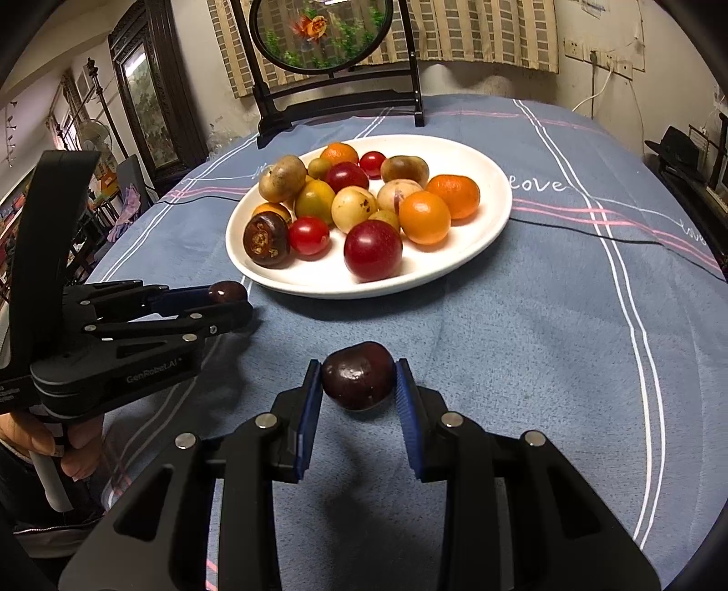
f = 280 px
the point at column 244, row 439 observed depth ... 67 millimeters
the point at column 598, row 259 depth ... 165 millimeters
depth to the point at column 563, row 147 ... 287 millimeters
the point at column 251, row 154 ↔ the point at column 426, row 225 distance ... 478 millimeters
